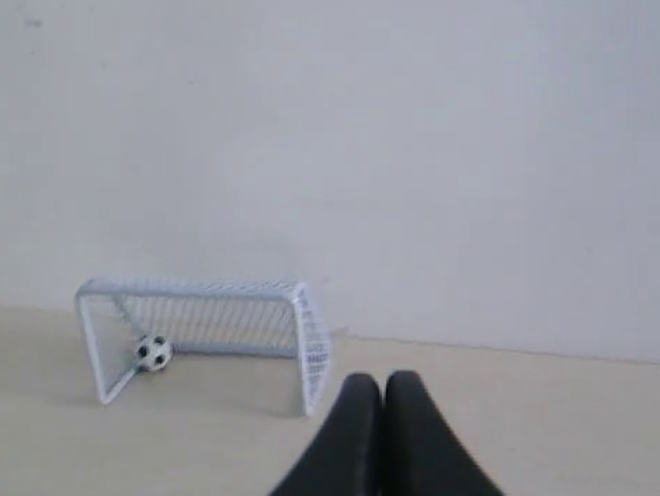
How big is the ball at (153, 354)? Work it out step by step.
Actual size: about 3.6 cm
Opposite edges: (135, 354), (173, 354)
Size in the image = 173 - 135 = 38 px
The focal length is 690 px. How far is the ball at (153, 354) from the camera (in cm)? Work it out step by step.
Depth = focal length * actual size / size in the image = 690 * 3.6 / 38 = 65.4 cm
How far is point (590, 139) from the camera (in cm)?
57.6
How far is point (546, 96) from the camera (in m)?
0.566
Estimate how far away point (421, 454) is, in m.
0.088
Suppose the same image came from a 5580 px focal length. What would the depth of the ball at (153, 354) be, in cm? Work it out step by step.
Depth = focal length * actual size / size in the image = 5580 * 3.6 / 38 = 528.6 cm
